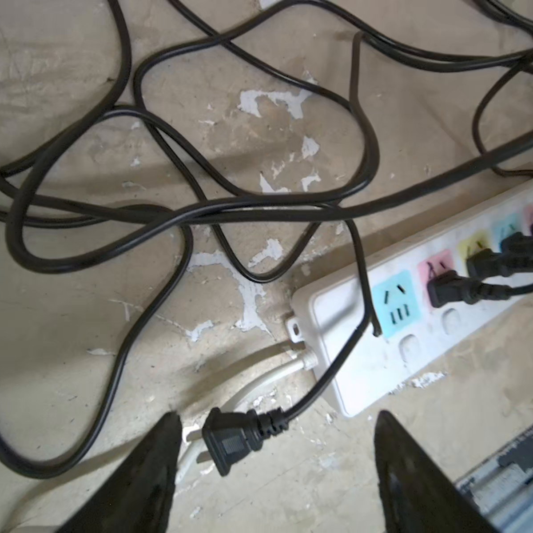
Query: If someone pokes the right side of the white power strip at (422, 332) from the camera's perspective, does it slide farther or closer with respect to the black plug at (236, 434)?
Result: closer
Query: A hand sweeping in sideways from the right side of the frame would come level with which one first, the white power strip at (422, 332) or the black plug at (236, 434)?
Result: the white power strip
